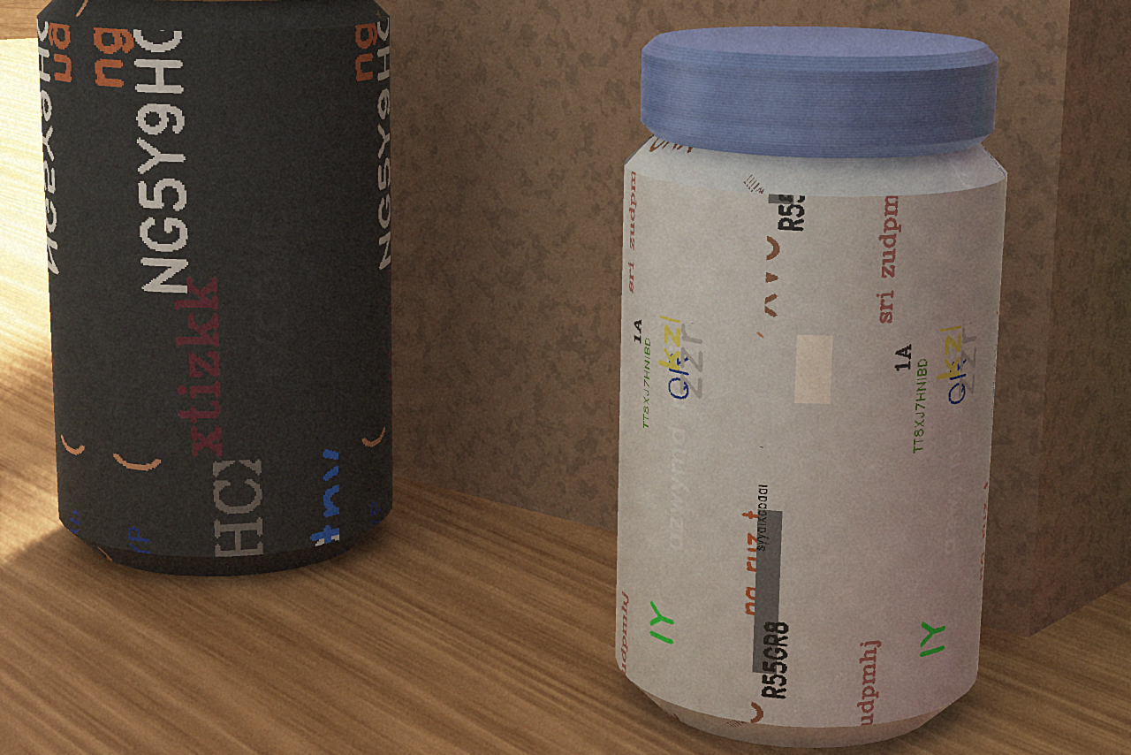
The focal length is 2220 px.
<question>Work out how far the point at <1002, 276> is from the jar at <808, 379>.
Options: 3.0 in | 1.6 in</question>
<answer>3.0 in</answer>
<question>Depth estimate for the jar at <808, 379>, please.
Options: 13.1 in | 6.6 in</question>
<answer>13.1 in</answer>
<question>Tell me the distance from the viewpoint to the point at <911, 14>.
Options: 15.6 in | 33.7 in | 22.9 in | 10.6 in</question>
<answer>15.6 in</answer>
<question>Who is nearer to the camera, the point at <898, 425> or the point at <637, 82>?
Options: the point at <637, 82> | the point at <898, 425></question>
<answer>the point at <898, 425></answer>
<question>Need the closer of the point at <72, 482> and the point at <937, 640> to the camera.
Options: the point at <72, 482> | the point at <937, 640></question>
<answer>the point at <937, 640></answer>
<question>Quick sanity check: the point at <1002, 276> more than 38 in out from the camera?
Options: Yes | No</question>
<answer>No</answer>
<question>Compute the depth of the point at <572, 172> in camera coordinates.
Options: 25.0 in | 17.8 in</question>
<answer>17.8 in</answer>
